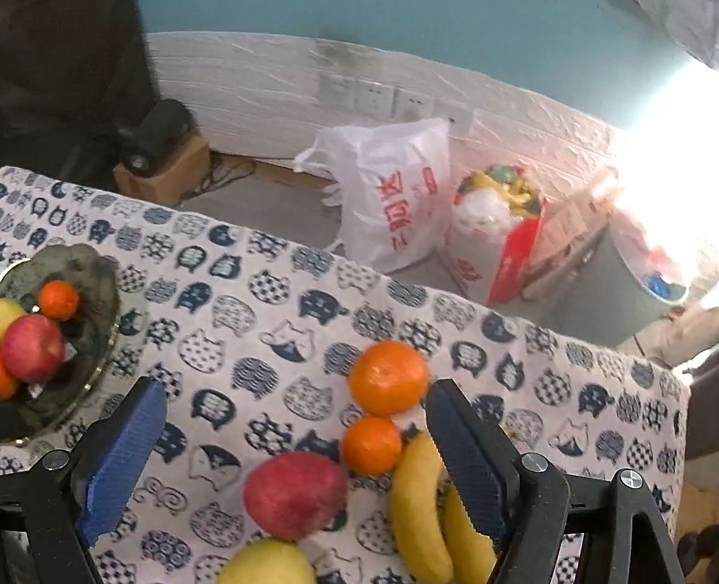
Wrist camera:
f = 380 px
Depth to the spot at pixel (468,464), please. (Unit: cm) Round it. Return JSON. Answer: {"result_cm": 9}
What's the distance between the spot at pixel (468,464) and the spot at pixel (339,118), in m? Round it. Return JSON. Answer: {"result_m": 0.85}
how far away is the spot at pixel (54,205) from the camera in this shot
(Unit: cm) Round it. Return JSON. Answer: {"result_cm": 41}
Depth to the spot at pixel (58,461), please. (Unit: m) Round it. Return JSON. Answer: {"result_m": 0.06}
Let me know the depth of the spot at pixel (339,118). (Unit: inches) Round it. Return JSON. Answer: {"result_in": 32}
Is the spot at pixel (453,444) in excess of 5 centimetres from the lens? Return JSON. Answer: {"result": true}
